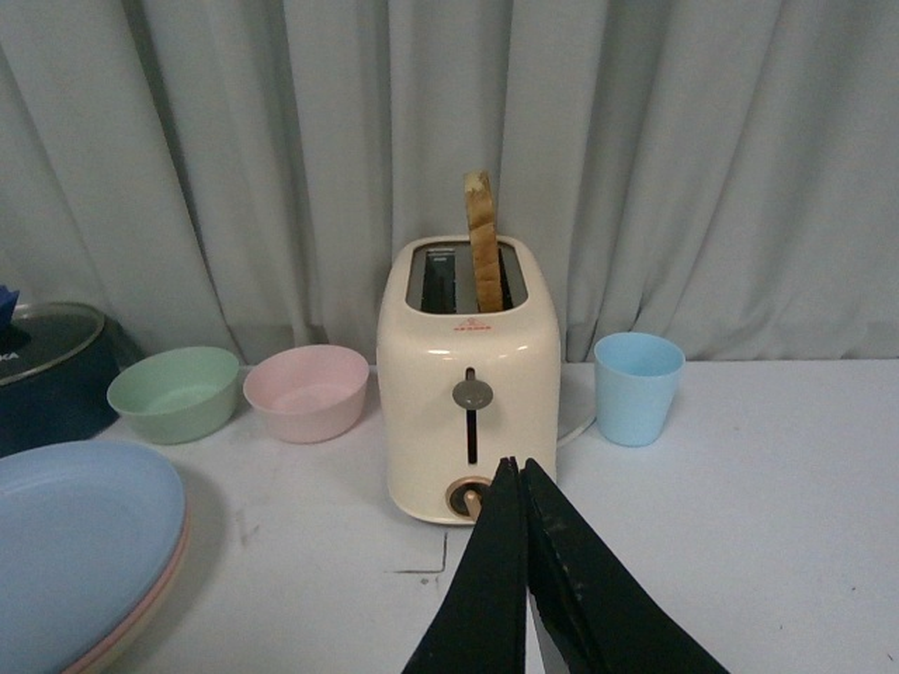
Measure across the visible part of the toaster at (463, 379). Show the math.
Real span ≈ 12.1 cm
Edges: (378, 379), (559, 379)
Span in the image = 559 - 378 = 181 px
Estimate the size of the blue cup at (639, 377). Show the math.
Real span ≈ 10.1 cm
Edges: (639, 333), (639, 445)
Span in the image = 445 - 333 = 112 px
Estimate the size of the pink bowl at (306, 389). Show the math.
Real span ≈ 11.0 cm
Edges: (245, 394), (364, 394)
Span in the image = 364 - 245 = 119 px
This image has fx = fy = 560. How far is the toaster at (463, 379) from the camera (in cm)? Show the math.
Distance = focal length · real span / span in the image = 560 · 12.1 / 181 = 37.4 cm
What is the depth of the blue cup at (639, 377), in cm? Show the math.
Distance = focal length · real span / span in the image = 560 · 10.1 / 112 = 50.5 cm
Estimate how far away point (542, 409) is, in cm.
37.3
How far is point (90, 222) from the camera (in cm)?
50.7
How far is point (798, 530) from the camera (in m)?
0.415
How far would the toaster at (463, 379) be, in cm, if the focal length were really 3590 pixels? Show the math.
Distance = focal length · real span / span in the image = 3590 · 12.1 / 181 = 240.0 cm
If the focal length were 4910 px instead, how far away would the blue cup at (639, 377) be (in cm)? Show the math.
Distance = focal length · real span / span in the image = 4910 · 10.1 / 112 = 442.8 cm
